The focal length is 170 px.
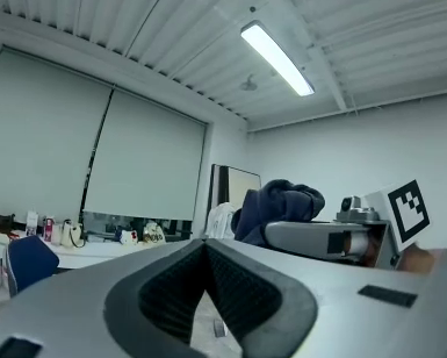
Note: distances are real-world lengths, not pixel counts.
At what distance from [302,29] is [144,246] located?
3155mm

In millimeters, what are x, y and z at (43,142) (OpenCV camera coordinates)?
(-2179, -381, 1464)

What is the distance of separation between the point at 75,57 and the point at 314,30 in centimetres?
280.8

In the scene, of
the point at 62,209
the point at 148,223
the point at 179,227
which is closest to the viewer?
the point at 62,209

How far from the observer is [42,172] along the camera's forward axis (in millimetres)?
1485

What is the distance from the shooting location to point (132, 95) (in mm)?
2203

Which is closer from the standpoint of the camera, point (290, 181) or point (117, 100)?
point (117, 100)

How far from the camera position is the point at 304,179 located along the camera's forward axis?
2.940 metres

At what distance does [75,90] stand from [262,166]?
347.5cm

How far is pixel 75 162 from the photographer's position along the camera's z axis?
1776mm

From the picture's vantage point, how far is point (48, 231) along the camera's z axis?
144.4 cm

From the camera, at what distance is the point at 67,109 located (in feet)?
5.321

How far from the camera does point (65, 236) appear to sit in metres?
1.544

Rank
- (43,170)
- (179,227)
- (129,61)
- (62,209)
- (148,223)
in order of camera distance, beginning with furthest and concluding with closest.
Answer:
(179,227) → (148,223) → (129,61) → (62,209) → (43,170)

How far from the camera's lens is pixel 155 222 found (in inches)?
104.36

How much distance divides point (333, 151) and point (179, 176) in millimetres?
2576

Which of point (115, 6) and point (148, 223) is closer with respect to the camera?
point (115, 6)

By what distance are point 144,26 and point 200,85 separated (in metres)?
1.258

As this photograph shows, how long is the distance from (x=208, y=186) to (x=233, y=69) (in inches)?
74.83

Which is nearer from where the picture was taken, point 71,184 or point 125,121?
point 71,184

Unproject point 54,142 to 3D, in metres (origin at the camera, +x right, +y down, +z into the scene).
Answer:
(-2.085, -0.395, 1.558)

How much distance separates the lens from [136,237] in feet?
7.626

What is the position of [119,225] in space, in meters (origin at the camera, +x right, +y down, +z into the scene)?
(-1.510, 0.713, 2.299)
